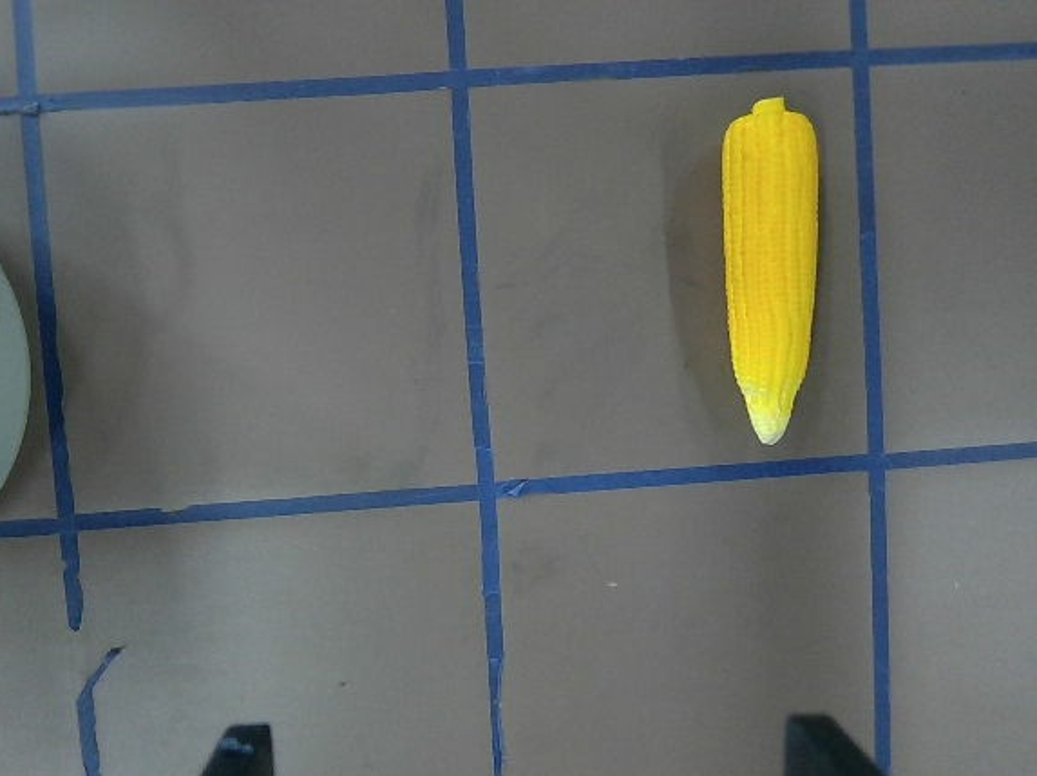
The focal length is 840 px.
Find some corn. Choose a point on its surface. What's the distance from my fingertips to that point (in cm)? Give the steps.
Where the fingertips would meet: at (524, 739), depth ≈ 16.0 cm
Corn: at (770, 145), depth ≈ 44.4 cm
Ahead = object depth - fingertip depth = 44.4 - 16.0 = 28.4 cm
Right of the fingertips ≈ 15.2 cm
Down from the fingertips ≈ -21.2 cm
Total distance = sqrt(ahead^2 + right^2 + down^2) = sqrt(28.4^2 + 15.2^2 + (-21.2)^2) = 38.6 cm
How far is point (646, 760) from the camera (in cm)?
51.3
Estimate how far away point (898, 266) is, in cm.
49.6
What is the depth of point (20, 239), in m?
0.471
